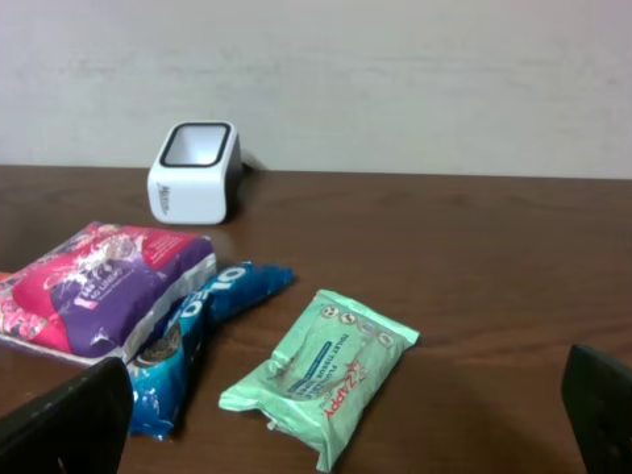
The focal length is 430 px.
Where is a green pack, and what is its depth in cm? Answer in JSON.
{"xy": [311, 387], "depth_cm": 25.7}
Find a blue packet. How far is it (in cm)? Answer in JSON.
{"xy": [241, 287], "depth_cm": 34.6}
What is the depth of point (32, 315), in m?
0.29
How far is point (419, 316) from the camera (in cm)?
35.6
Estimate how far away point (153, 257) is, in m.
0.33
